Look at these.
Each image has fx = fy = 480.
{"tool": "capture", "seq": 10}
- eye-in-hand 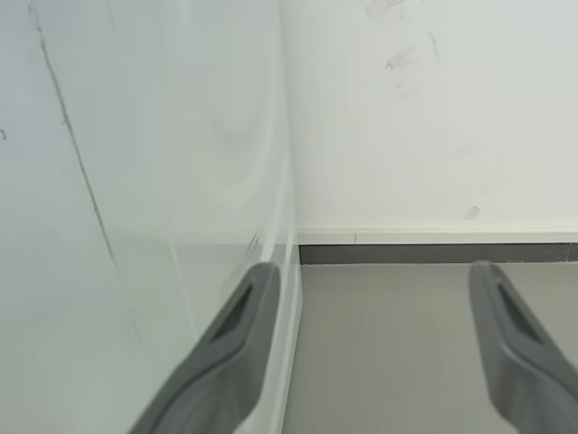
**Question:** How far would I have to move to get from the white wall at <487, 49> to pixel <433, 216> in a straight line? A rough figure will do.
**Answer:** around 0.29 m

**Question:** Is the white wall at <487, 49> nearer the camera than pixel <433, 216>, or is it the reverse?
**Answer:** the white wall at <487, 49>

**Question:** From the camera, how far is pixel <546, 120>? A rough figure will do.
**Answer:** around 0.74 m

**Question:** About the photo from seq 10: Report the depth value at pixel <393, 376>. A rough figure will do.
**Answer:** around 0.67 m

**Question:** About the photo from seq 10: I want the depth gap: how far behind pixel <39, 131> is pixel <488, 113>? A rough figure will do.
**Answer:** around 0.57 m

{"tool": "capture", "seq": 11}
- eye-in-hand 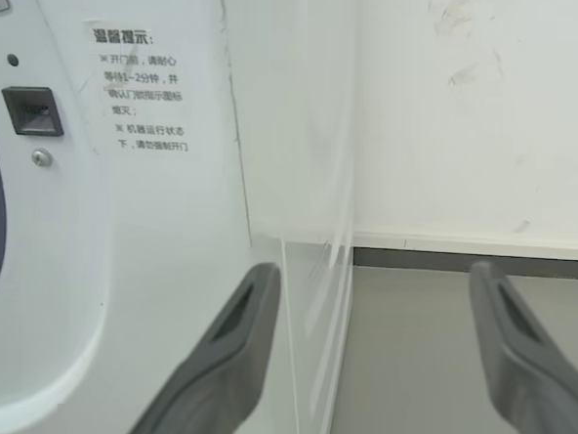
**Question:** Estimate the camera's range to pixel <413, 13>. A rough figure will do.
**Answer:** around 0.74 m

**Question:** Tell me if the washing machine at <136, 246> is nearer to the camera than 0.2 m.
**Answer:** nope

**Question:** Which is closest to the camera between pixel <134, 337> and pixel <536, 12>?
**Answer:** pixel <134, 337>

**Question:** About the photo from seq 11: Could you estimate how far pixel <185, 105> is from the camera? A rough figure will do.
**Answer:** around 0.20 m

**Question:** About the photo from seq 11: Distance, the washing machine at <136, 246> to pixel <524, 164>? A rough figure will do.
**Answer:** around 0.73 m

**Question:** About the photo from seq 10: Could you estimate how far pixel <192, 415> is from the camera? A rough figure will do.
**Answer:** around 0.07 m

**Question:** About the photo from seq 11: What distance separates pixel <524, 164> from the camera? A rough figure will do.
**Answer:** around 0.78 m

